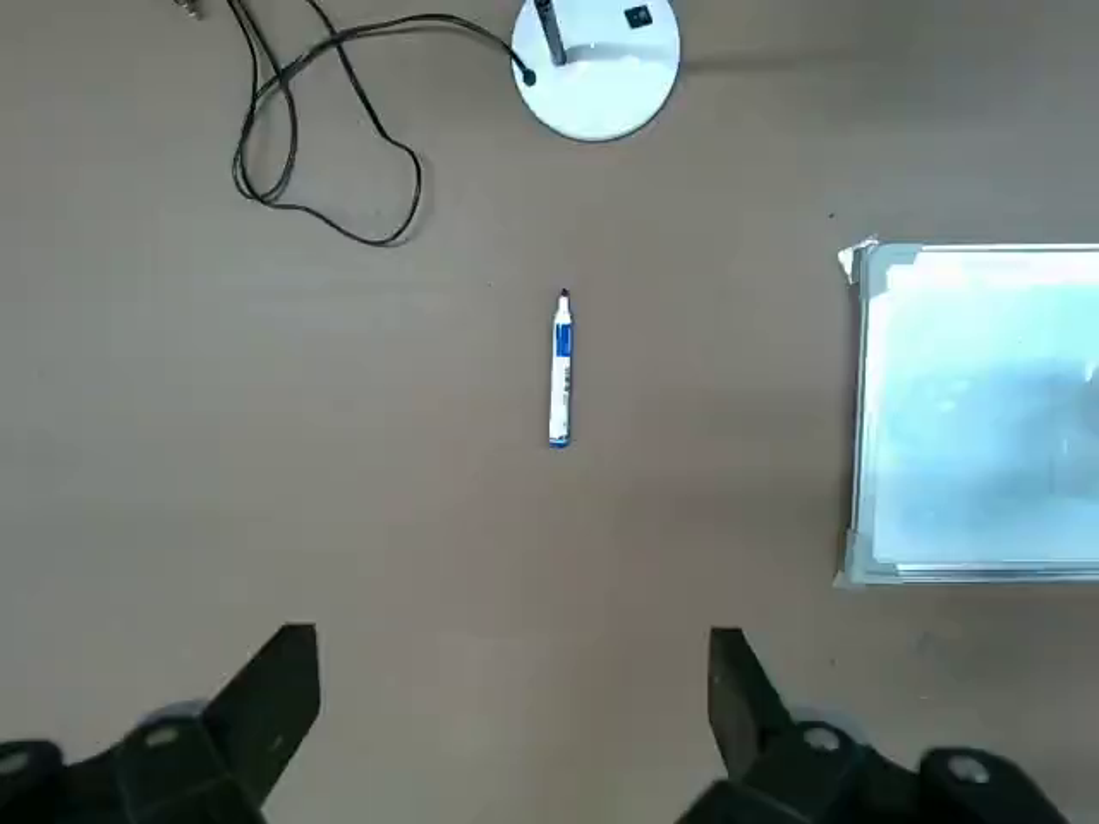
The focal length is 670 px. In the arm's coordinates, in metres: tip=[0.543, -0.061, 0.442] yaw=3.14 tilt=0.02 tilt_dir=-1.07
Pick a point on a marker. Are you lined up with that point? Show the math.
Marker: pixel (562, 318)
Where the gripper would land: (557, 427)
Offset right in the picture ≈ 0.006 m
Offset up in the picture ≈ 0.094 m
Picture right, in the arm's axes = (cos(yaw), sin(yaw)) = (cos(3.14), sin(3.14)) = (-1.000, 0.002)
Picture up, in the arm's axes = (-sin(yaw), cos(yaw)) = (-0.002, -1.000)
Move = offset right · picture right + offset up · picture up = 0.006 · (-1.000, 0.002) + 0.094 · (-0.002, -1.000) = (-0.006, -0.094) m
Goal = tip + move = (0.543, -0.061) + (-0.006, -0.094) = (0.537, -0.155) m
Length of the move = √((-0.006)² + (-0.094)²) = 0.094 m
Lined up (within 0.02 m)? 0.094 ≥ 0.02, so no
